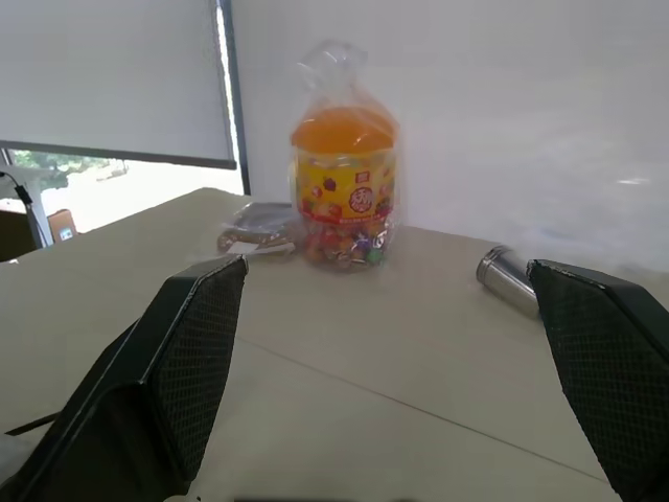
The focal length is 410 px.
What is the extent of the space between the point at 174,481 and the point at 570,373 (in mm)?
78

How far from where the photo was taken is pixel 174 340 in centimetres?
6.4

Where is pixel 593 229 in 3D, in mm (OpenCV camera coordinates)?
(374, -30, 580)

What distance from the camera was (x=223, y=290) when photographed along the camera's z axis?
8.6 centimetres

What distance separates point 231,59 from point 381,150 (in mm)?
460

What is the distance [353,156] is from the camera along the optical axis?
0.48m

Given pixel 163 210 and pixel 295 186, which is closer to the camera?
pixel 295 186

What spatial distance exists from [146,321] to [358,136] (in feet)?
1.48

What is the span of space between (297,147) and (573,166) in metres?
0.38

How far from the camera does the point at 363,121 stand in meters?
0.50

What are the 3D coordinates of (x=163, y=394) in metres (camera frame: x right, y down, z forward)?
(-0.025, 0.021, 0.061)

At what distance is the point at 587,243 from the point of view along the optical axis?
0.59 meters

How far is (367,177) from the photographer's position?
49.0cm

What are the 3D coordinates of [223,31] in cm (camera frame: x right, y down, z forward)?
(-20.2, -41.6, 78.0)

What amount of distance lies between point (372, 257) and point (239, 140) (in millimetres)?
457

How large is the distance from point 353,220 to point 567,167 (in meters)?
0.32

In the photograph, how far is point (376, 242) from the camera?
54.1 cm

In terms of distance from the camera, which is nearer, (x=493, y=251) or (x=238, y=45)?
(x=493, y=251)

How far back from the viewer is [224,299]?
0.09 m

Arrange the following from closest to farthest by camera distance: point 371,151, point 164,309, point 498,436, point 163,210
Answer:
1. point 164,309
2. point 498,436
3. point 371,151
4. point 163,210

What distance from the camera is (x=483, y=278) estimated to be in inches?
18.54

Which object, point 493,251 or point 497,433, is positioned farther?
point 493,251

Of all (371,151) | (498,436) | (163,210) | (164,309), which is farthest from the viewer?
(163,210)
